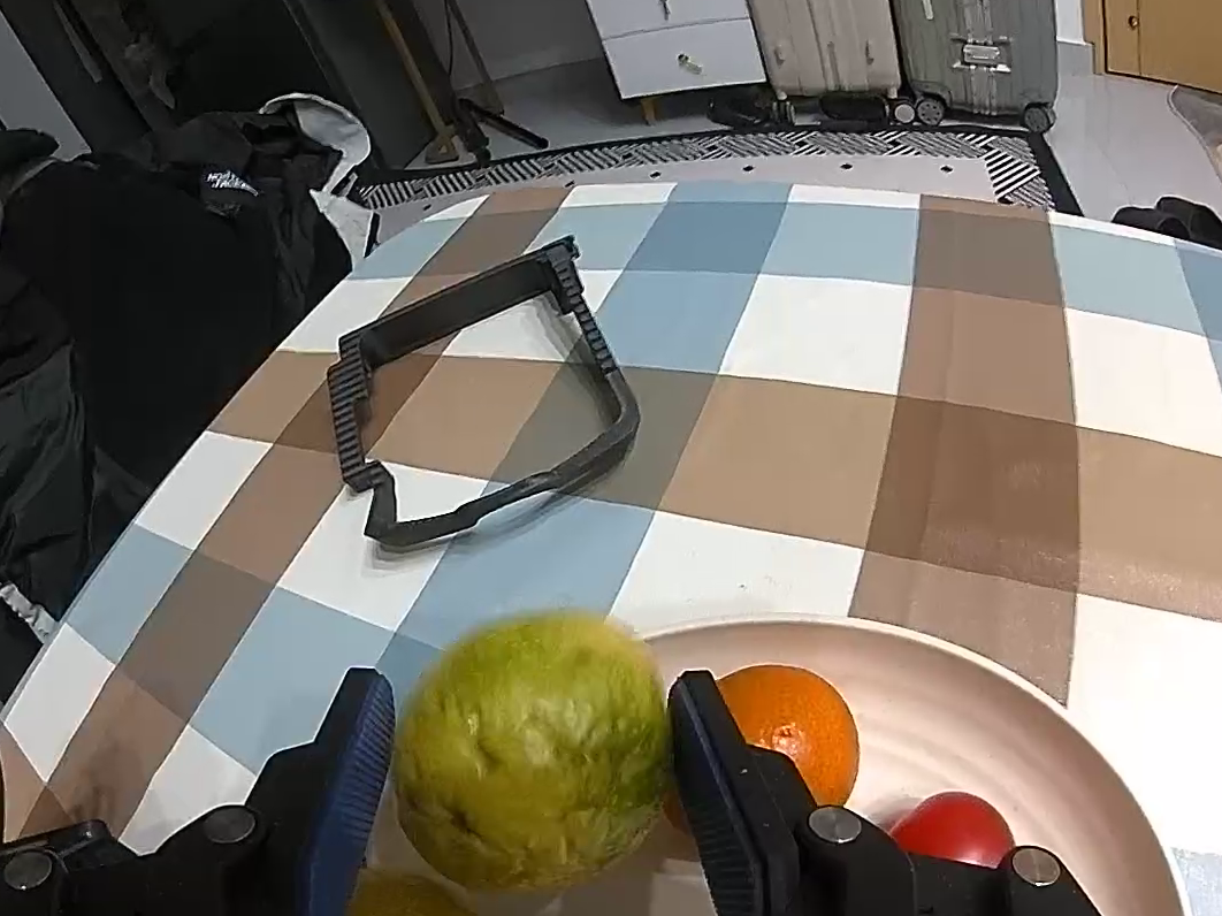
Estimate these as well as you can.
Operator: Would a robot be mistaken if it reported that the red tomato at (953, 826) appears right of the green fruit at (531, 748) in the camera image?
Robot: no
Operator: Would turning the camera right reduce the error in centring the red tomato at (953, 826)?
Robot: yes
